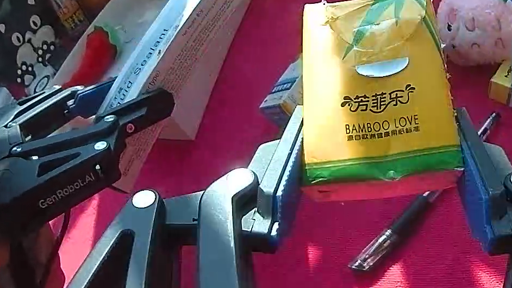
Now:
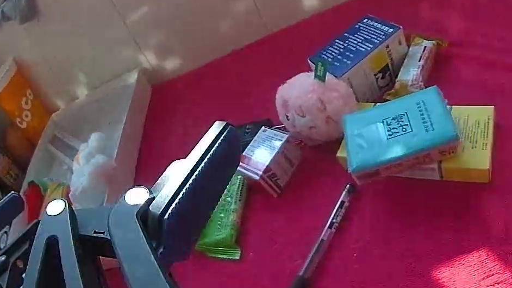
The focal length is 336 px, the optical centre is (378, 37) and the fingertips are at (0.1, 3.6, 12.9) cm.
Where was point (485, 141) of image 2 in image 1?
out of view
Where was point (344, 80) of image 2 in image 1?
out of view
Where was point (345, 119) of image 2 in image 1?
out of view
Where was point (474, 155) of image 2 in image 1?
out of view
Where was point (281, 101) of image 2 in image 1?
[446, 9]
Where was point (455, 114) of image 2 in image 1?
out of view
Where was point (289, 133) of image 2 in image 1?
[443, 45]
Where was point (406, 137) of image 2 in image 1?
out of view
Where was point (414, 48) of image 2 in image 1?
out of view
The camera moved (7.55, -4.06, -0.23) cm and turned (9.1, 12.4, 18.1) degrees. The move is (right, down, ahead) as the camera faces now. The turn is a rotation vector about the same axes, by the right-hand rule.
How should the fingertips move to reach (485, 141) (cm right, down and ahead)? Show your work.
Match in image 1: out of view, so can't triangulate
Depth ≈ 21.8 cm
Right of the camera ≈ 7.5 cm
Down from the camera ≈ 7.3 cm
From the fingertips = (right, down, depth) − fingertips = (7.5, 7.3, 21.8) − (0.1, 3.6, 12.9) = (7.4, 3.7, 8.9) cm
Is that point where the fingertips would close? no
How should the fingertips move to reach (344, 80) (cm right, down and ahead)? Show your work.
Match in image 1: out of view, so can't triangulate
Depth ≈ 27.6 cm
Right of the camera = (x − centre x) × depth ÷ focal length = (344 − 378) × 27.6 ÷ 336 = -2.8 cm
Down from the camera = (y − centre y) × depth ÷ focal length = (80 − 37) × 27.6 ÷ 336 = 3.5 cm
From the fingertips = (right, down, depth) − fingertips = (-2.8, 3.5, 27.6) − (0.1, 3.6, 12.9) = (-2.9, -0.1, 14.7) cm
Is that point where the fingertips would close? no
